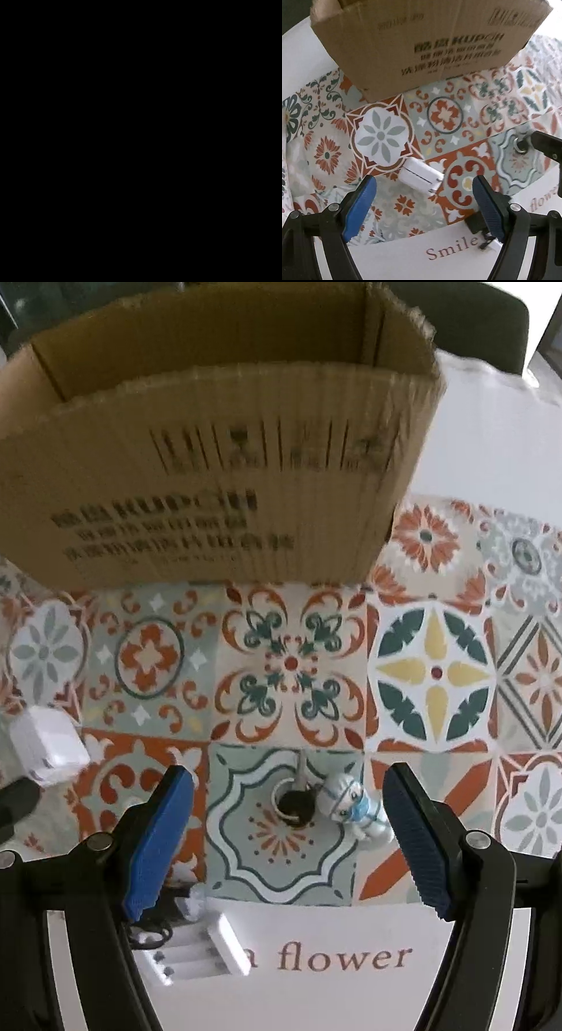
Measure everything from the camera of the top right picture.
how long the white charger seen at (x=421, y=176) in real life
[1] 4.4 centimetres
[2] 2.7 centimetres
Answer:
[1] 4.4 centimetres
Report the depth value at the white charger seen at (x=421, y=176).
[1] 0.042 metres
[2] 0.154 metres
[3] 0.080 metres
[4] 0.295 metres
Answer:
[2] 0.154 metres
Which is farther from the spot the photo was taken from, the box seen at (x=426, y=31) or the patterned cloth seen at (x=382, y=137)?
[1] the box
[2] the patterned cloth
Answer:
[2] the patterned cloth
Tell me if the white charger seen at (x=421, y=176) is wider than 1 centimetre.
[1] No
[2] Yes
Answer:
[2] Yes
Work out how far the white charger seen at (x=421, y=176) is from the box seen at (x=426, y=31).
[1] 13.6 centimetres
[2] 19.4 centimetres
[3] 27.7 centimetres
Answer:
[1] 13.6 centimetres
